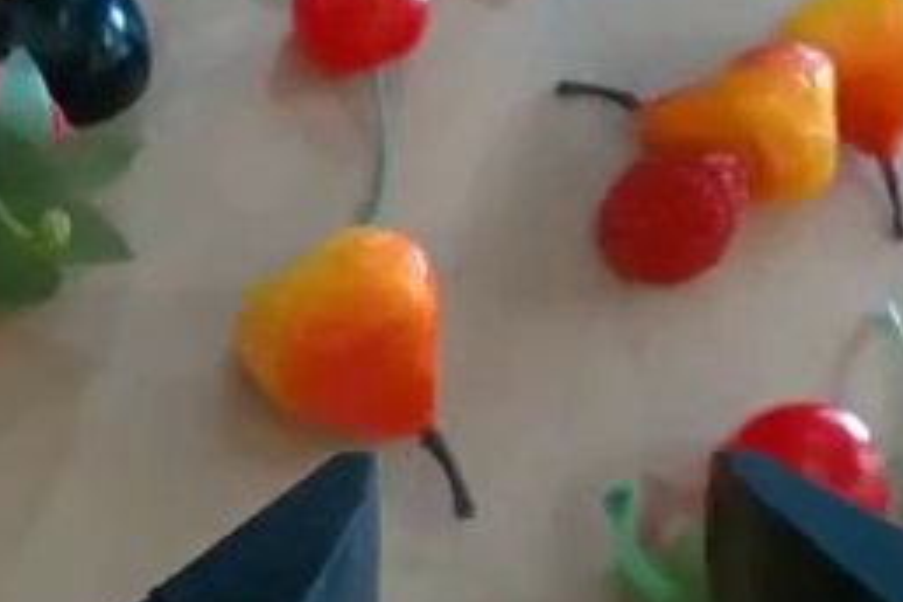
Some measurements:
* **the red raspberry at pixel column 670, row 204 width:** 23 millimeters.
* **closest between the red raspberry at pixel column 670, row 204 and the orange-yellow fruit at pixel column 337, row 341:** The orange-yellow fruit.
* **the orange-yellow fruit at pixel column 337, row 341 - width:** 28 millimeters.
